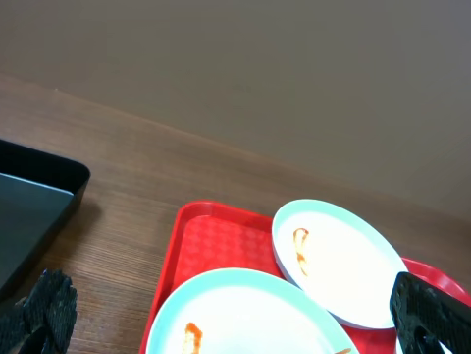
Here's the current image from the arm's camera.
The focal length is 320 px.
Q1. What is the depth gap between the gripper fingertips and the red tray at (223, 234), along the approach direction only?
A1. about 245 mm

Q2. Given the wrist camera frame, should the end effector be moved up or down to point directly at the plate at (250, 314)?
A2. down

Q3. is the plate at (250, 314) on the gripper's right side
A3. yes

Q4. Would the hand remain short of the plate at (250, 314) following a 200 mm forward move along its axis?
A4. no

Q5. side-to-side offset of the red tray from fingertips
A5. left 12 mm

